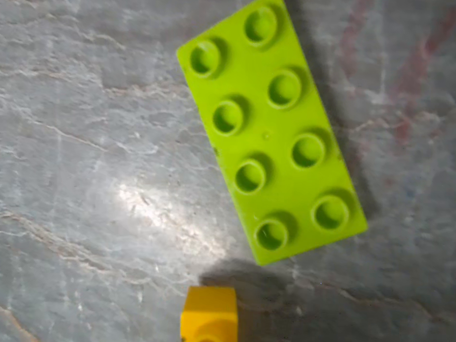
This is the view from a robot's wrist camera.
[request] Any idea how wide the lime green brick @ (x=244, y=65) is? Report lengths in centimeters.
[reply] Roughly 2.9 centimeters.
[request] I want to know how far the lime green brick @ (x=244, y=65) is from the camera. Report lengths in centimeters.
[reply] Roughly 8.4 centimeters.
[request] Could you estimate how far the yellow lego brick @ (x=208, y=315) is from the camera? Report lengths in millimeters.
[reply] Roughly 85 millimeters.
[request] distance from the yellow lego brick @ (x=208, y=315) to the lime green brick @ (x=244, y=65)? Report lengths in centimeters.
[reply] Roughly 6.1 centimeters.
